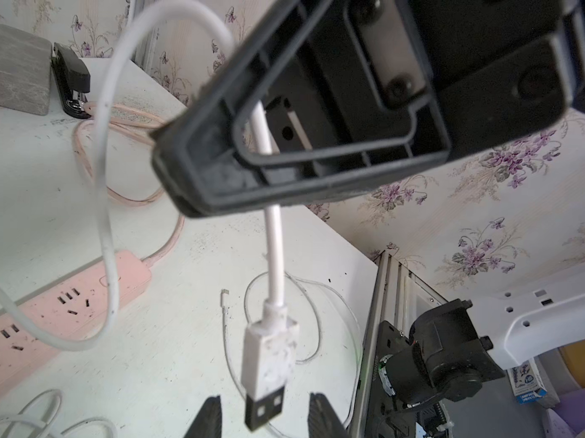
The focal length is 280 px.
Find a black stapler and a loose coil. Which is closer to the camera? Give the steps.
Black stapler: pixel (71, 77), depth ≈ 40.8 cm
Loose coil: pixel (22, 435), depth ≈ 20.6 cm
Depths: 20.6 < 40.8
Answer: loose coil
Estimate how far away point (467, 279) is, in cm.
62.5
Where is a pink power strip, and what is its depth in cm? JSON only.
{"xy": [134, 273], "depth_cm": 29.6}
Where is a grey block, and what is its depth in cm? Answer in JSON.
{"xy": [20, 70], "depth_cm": 38.9}
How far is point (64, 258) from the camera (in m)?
0.299
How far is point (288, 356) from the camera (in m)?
0.080
